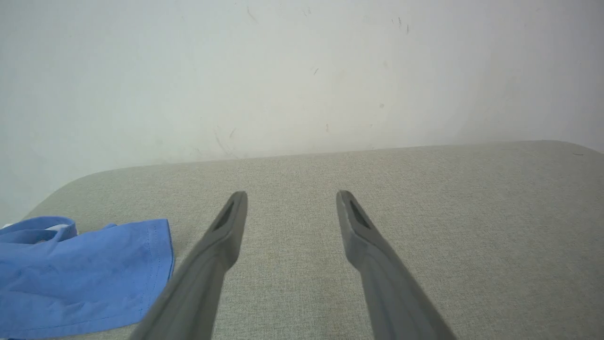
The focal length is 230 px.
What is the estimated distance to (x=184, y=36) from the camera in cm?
43.5

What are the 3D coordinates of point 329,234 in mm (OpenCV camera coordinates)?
(32, 77, 259)

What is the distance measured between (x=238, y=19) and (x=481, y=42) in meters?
0.493

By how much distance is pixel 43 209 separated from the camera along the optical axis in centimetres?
35.3

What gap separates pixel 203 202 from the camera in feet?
1.057

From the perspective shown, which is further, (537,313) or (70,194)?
(70,194)

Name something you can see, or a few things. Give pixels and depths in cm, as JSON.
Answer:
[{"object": "shirt", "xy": [79, 274], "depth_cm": 21.3}]

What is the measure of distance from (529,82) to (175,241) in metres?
0.781

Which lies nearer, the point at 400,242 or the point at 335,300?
the point at 335,300

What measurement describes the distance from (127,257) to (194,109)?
1.220ft

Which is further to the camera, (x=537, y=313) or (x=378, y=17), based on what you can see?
(x=378, y=17)

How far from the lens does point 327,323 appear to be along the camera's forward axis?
0.186 metres

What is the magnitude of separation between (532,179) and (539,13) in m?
0.371

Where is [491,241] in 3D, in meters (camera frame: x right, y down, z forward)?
(0.206, 0.082, 0.243)

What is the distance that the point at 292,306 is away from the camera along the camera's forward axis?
19.8 cm

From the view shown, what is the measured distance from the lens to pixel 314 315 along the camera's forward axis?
0.191 m

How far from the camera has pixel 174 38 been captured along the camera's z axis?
0.436 metres

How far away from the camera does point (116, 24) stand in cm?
41.6
